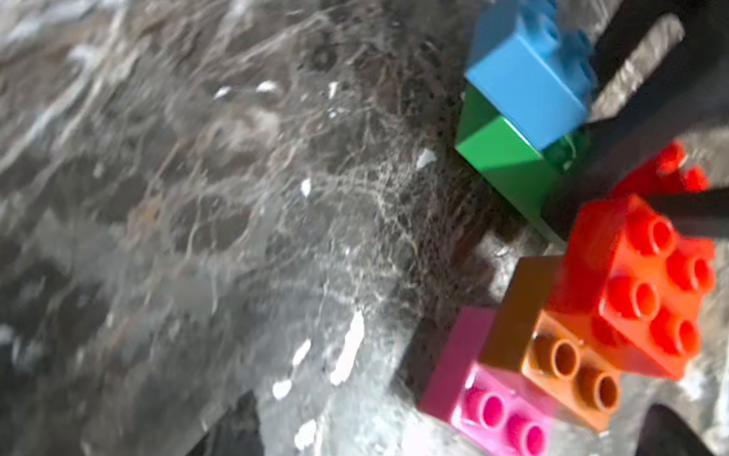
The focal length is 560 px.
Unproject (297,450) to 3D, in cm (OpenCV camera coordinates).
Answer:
(-1.6, 5.2, 16.2)

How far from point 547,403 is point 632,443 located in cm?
7.8

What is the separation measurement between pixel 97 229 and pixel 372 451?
0.298 feet

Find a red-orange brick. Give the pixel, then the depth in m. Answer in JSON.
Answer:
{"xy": [639, 294], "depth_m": 0.135}

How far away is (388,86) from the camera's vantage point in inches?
7.02

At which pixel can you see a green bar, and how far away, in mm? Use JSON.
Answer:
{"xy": [504, 150], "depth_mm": 160}

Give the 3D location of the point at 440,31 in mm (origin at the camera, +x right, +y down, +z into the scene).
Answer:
(27, -65, 187)

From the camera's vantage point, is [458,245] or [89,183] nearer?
[89,183]

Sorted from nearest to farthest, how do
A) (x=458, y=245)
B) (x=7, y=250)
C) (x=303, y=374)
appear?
(x=7, y=250), (x=303, y=374), (x=458, y=245)

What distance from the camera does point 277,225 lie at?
16.3cm

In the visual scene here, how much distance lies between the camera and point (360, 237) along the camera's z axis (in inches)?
6.77

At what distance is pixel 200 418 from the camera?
15.4 centimetres

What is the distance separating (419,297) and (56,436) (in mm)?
93

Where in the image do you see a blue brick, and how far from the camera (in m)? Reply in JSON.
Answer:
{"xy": [532, 71], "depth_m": 0.139}

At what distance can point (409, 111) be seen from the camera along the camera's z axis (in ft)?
0.592

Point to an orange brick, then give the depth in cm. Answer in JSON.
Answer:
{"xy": [551, 356], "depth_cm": 14.2}

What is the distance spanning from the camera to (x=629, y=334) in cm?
13.3

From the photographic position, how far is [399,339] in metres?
0.175

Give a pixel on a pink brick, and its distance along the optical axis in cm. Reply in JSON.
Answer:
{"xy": [482, 408], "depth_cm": 15.7}

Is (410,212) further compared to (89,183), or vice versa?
(410,212)

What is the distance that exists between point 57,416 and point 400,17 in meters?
0.136

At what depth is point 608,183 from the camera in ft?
0.482
